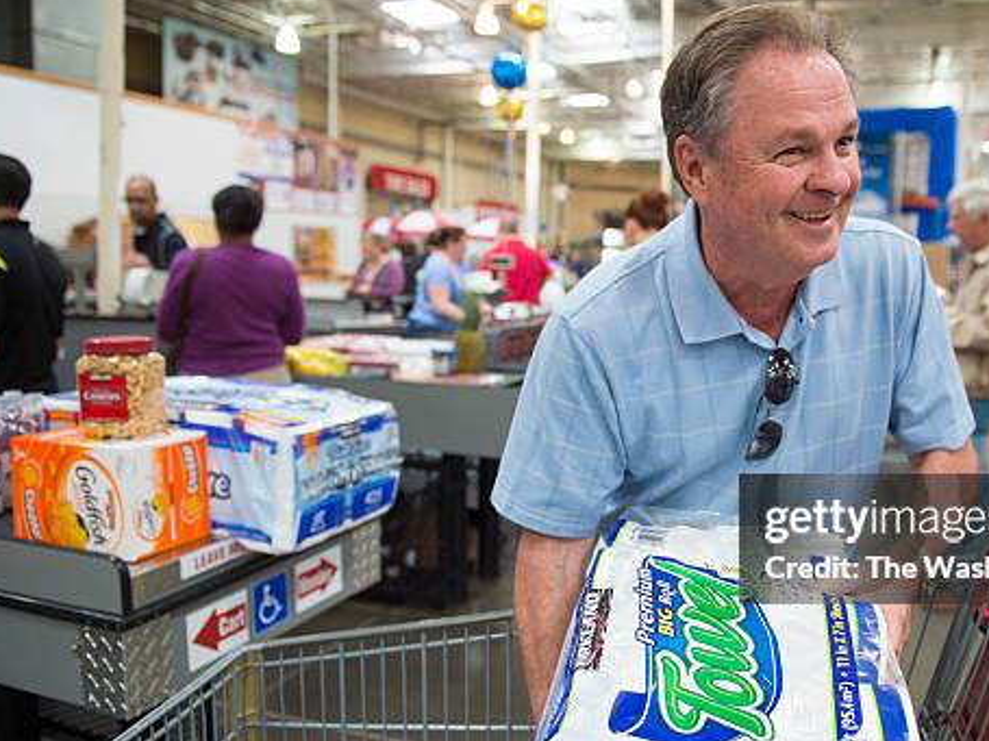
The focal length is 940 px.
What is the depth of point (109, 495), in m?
1.722
